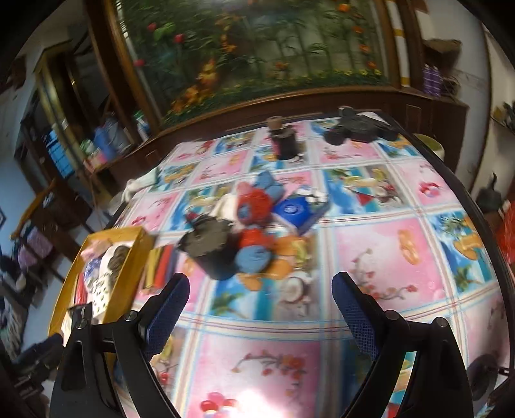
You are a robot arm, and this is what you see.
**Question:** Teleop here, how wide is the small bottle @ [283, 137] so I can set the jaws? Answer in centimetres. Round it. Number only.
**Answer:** 5

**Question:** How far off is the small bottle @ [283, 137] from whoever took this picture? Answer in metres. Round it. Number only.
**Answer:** 0.38

